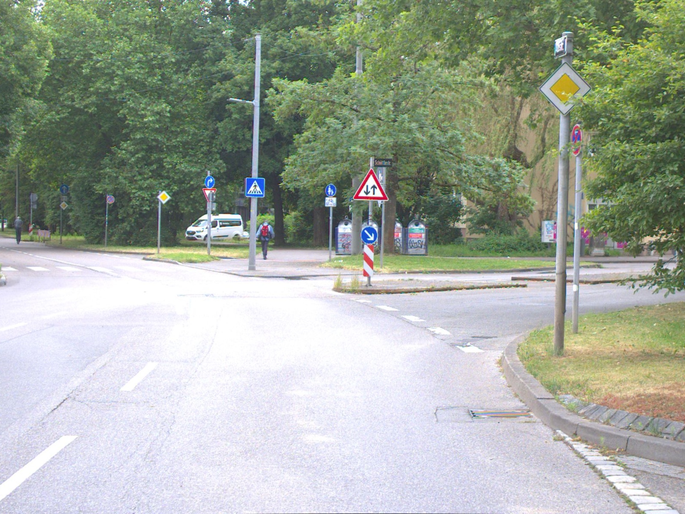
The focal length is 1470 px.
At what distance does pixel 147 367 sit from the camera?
16.0 m

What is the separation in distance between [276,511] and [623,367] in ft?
22.8

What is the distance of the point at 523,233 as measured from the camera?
72632 millimetres

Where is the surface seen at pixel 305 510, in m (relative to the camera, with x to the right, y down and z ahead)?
(-0.20, 1.37, 8.00)

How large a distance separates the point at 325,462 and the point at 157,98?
236 ft

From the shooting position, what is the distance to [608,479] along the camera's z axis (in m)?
8.96

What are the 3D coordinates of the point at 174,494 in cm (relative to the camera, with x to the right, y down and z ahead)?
(-97, 137, 851)

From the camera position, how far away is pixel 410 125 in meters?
50.4

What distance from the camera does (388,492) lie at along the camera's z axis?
8.56m

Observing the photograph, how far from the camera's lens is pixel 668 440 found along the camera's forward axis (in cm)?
956

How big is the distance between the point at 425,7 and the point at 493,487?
63.8 feet

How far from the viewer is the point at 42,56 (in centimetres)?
4975

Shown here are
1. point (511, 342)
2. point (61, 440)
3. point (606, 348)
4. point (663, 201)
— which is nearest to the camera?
point (61, 440)

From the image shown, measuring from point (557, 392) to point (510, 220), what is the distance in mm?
60639

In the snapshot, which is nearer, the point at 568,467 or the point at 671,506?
the point at 671,506

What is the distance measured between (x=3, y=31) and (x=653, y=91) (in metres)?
39.1

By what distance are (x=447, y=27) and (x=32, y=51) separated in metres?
26.6

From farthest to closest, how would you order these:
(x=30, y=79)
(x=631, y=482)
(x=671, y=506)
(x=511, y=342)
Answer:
(x=30, y=79) → (x=511, y=342) → (x=631, y=482) → (x=671, y=506)

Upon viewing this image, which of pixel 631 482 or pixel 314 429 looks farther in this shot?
pixel 314 429

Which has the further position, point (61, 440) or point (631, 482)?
point (61, 440)

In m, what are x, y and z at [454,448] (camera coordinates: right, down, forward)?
(0.79, 1.33, 10.23)

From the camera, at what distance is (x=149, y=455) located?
9.90 metres

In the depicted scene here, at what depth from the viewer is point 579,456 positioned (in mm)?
9952
